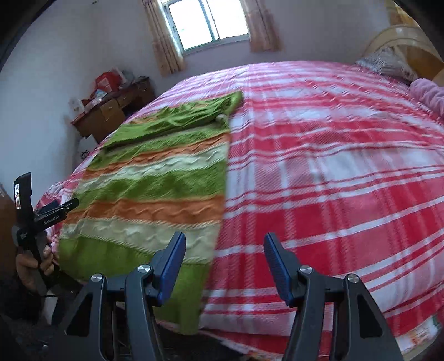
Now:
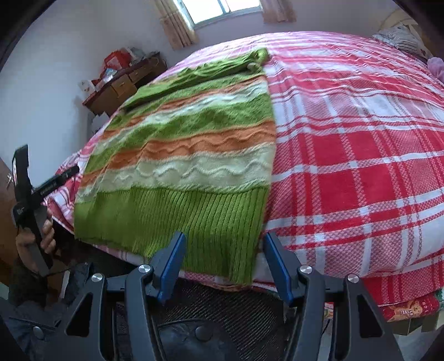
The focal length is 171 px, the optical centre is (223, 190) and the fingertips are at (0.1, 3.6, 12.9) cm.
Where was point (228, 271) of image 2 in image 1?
[179, 322]
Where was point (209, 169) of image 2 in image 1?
[166, 239]
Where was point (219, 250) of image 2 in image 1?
[172, 307]
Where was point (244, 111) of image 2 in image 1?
[201, 180]
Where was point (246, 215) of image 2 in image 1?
[190, 285]
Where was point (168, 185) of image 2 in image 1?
[135, 247]
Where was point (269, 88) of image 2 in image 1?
[229, 150]
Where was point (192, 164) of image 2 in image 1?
[153, 232]
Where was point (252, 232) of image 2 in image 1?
[194, 298]
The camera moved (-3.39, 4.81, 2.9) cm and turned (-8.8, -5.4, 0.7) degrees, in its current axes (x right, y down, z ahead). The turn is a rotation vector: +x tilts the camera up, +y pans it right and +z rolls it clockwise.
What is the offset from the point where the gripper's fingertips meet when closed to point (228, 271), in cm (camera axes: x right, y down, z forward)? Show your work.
In image 1: (179, 322)
Lens distortion: too large to triangulate
Estimated depth ≈ 12.9 cm
Right of the camera ≈ 0.4 cm
Down from the camera ≈ 6.6 cm
From the fingertips = (right, down, depth) - fingertips = (0.4, 6.6, 12.9) - (0.1, 3.6, 12.9) = (0.3, 3.0, 0.0) cm
Between the fingers? no
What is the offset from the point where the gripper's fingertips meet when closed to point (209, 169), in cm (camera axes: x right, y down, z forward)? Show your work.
In image 1: (166, 239)
Lens distortion: too large to triangulate
Estimated depth ≈ 16.6 cm
Right of the camera = (x - centre x) × depth / focal length = (209 - 223) × 16.6 / 171 = -1.4 cm
Down from the camera = (y - centre y) × depth / focal length = (169 - 190) × 16.6 / 171 = -2.0 cm
From the fingertips = (right, down, depth) - fingertips = (-1.4, -2.0, 16.6) - (0.1, 3.6, 12.9) = (-1.5, -5.6, 3.7) cm
Between the fingers? no
